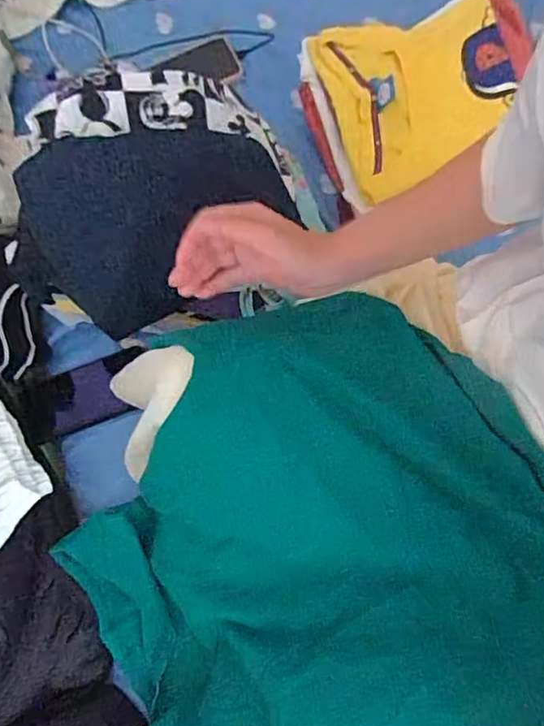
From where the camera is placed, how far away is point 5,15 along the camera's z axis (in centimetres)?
99.1

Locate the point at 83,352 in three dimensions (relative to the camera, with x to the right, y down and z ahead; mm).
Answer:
(-230, 3, 702)

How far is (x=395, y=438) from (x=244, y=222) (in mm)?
218

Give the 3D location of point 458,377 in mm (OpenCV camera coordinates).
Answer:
(173, 17, 453)

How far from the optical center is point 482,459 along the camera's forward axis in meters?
0.427

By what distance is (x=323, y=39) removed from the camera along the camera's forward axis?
0.754 meters

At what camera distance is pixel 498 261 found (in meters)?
0.465

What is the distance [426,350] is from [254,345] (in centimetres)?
15.7

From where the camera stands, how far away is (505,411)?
0.432 m

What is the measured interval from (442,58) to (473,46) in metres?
0.044

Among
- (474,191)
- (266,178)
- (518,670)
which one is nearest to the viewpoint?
(518,670)

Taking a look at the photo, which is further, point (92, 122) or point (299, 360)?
point (92, 122)

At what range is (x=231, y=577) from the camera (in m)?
0.455

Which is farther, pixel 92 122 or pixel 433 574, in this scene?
pixel 92 122

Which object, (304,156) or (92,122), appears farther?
(304,156)

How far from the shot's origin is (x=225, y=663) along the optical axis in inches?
17.12

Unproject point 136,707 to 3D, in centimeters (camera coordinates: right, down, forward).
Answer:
(-14.1, 35.6, 47.1)

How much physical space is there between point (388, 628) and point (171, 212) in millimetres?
480

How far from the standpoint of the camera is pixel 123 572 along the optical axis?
1.692ft

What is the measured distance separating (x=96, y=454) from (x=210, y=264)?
11.52 inches

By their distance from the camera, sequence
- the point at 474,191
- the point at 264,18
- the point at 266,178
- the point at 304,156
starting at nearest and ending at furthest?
the point at 474,191 → the point at 266,178 → the point at 304,156 → the point at 264,18

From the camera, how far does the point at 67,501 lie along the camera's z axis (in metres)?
0.611

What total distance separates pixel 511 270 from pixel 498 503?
0.208m
